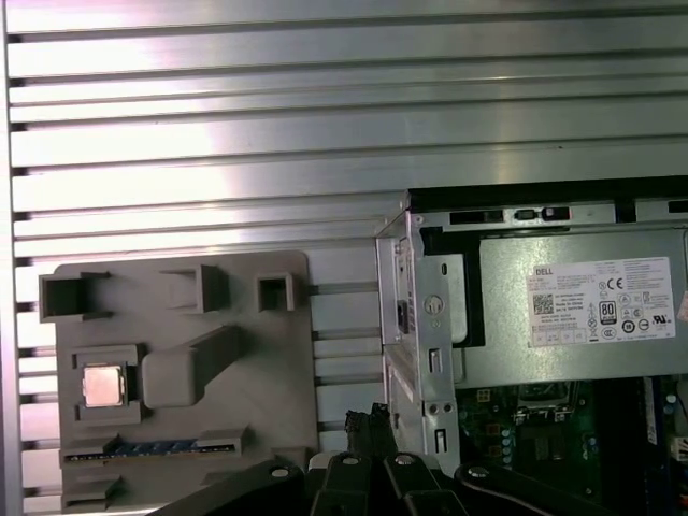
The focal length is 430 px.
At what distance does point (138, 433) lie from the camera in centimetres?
36.1

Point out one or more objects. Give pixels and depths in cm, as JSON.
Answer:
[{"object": "cpu", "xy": [102, 385], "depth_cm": 35.0}]

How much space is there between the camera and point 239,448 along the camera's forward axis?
1.115 feet

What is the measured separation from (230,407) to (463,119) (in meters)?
0.329

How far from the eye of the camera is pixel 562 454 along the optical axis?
357 mm

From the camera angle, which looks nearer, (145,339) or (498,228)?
(498,228)

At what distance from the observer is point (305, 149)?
0.381 m

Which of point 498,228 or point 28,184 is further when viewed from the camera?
point 28,184

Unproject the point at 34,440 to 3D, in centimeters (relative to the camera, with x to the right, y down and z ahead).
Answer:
(-27.0, 15.4, 36.7)

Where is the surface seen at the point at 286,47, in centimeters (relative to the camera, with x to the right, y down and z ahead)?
(-5.3, -19.6, 38.4)

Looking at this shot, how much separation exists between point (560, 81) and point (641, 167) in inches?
4.27

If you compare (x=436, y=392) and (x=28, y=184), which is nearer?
(x=436, y=392)

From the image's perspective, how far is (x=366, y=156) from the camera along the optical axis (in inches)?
15.05

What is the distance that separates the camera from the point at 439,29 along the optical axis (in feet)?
1.272

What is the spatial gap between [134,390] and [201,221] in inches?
6.14

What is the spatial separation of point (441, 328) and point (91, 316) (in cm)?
28.7

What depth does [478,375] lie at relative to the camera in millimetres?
217

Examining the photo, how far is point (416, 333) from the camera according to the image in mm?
206
